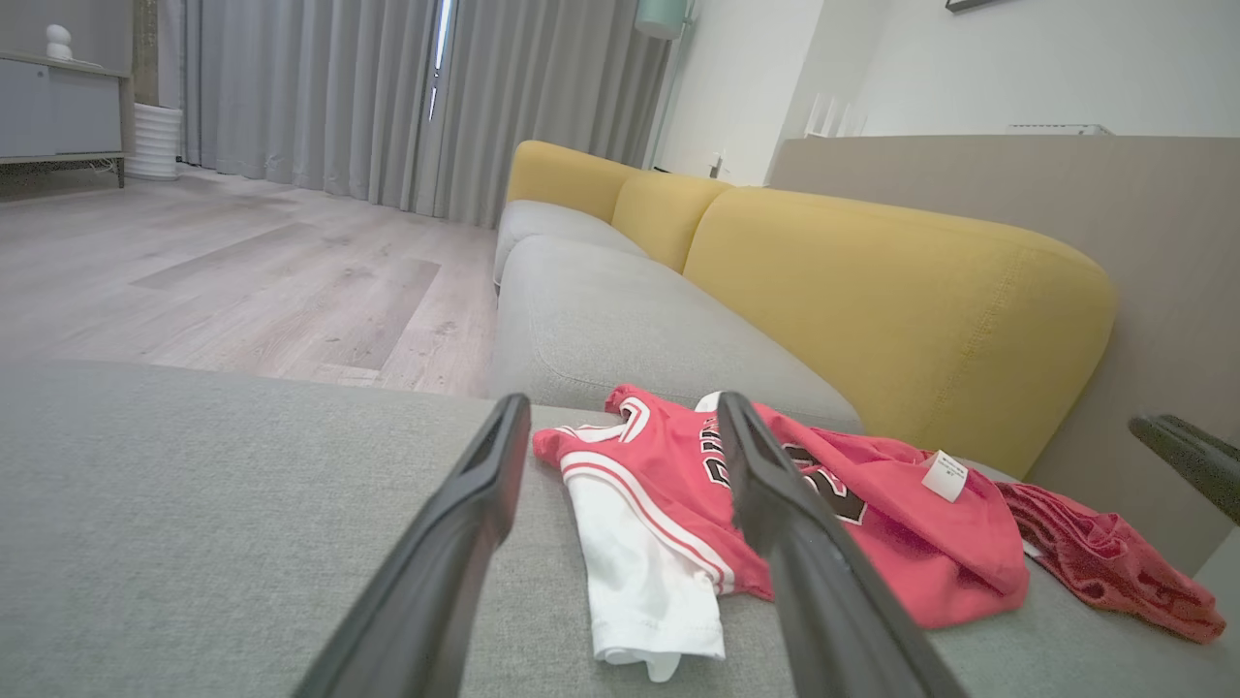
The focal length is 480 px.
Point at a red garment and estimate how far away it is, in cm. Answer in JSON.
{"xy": [1108, 565], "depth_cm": 32.9}
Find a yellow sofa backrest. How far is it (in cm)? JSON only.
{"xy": [945, 311], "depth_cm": 72.1}
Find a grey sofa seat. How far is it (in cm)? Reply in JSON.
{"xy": [608, 323], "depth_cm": 75.6}
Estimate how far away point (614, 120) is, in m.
3.345
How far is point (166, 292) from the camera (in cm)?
122.7
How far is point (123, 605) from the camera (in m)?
0.175
